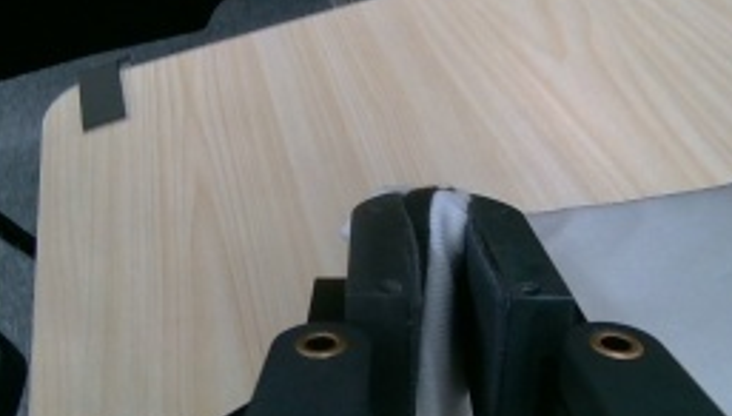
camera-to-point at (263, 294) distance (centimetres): 22.3
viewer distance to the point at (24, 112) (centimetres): 134.1
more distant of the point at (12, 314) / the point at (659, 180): point at (12, 314)
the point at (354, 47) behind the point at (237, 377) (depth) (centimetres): 9.7
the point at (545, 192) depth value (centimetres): 23.5
